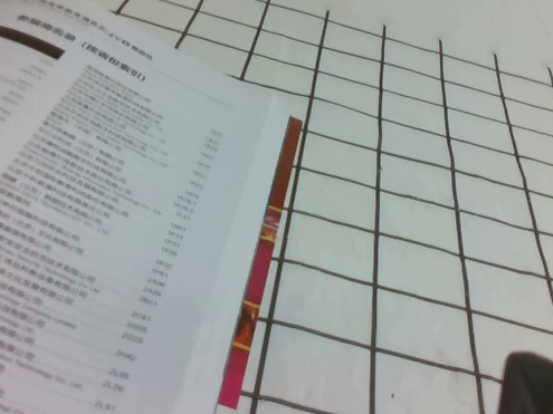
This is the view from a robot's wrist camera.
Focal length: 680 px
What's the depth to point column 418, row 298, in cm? Estimated at 34.1cm.
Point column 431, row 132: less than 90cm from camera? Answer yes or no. yes
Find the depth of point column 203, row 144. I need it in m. 0.373m or so.
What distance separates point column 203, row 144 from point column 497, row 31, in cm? ~31.2cm
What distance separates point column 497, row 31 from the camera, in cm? Somewhere near 56.3cm.
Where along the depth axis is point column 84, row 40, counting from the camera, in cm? I'd estimate 42.2cm.
